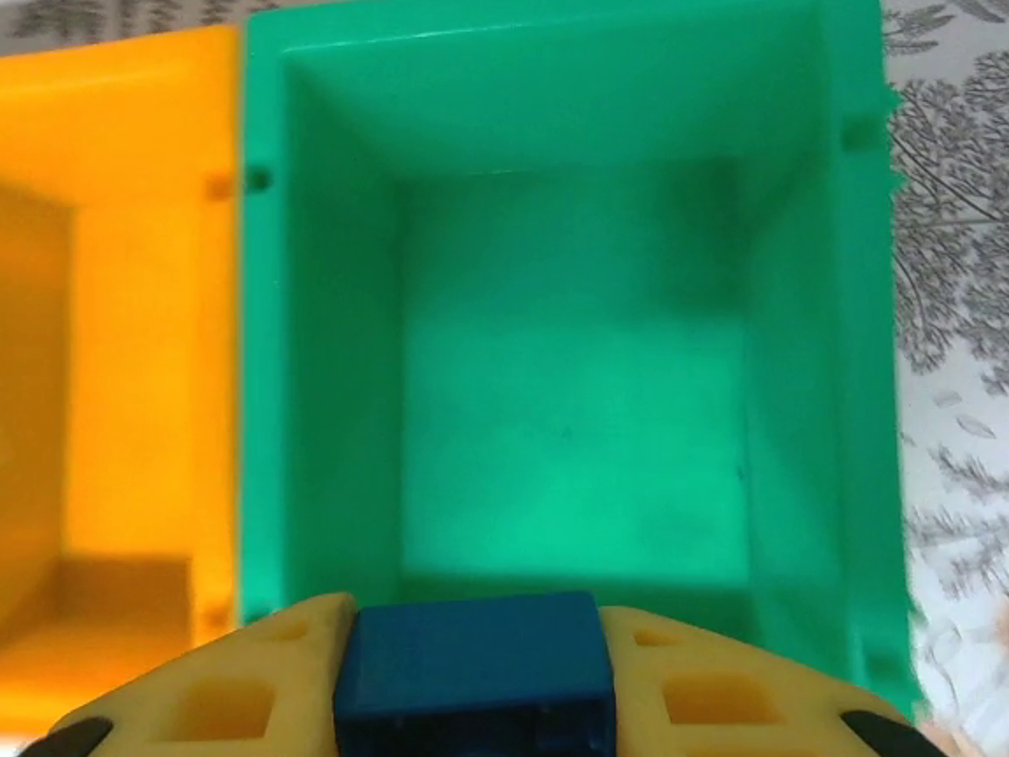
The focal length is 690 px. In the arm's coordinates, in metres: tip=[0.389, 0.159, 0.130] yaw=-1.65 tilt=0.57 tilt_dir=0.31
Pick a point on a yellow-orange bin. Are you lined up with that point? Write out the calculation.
Yellow-orange bin: at (69, 174)
Going straight down, the gripper lands at: (475, 636)
Gap right in the image ≈ -0.135 m
Gap up in the image ≈ 0.105 m
Image right, in the arm's axes = (cos(yaw), sin(yaw)) = (cos(-1.65), sin(-1.65)) = (-0.079, -0.997)
Image up, in the arm's axes = (-sin(yaw), cos(yaw)) = (0.997, -0.079)
Move = gap right · image right + gap up · image up = -0.135 · (-0.079, -0.997) + 0.105 · (0.997, -0.079) = (0.115, 0.126) m
Target = tip + move = (0.389, 0.159) + (0.115, 0.126) = (0.504, 0.285) m
Length of the move = √(0.115² + 0.126²) = 0.171 m
Lined up (within 0.02 m)? 0.171 ≥ 0.02, so no
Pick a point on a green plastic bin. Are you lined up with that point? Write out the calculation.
Green plastic bin: at (569, 227)
Going straight down, the gripper lands at: (475, 636)
Gap right in the image ≈ 0.006 m
Gap up in the image ≈ 0.087 m
Image right, in the arm's axes = (cos(yaw), sin(yaw)) = (cos(-1.65), sin(-1.65)) = (-0.079, -0.997)
Image up, in the arm's axes = (-sin(yaw), cos(yaw)) = (0.997, -0.079)
Move = gap right · image right + gap up · image up = 0.006 · (-0.079, -0.997) + 0.087 · (0.997, -0.079) = (0.086, -0.013) m
Target = tip + move = (0.389, 0.159) + (0.086, -0.013) = (0.475, 0.146) m
Length of the move = √(0.086² + (-0.013)²) = 0.087 m
Lined up (within 0.02 m)? 0.087 ≥ 0.02, so no
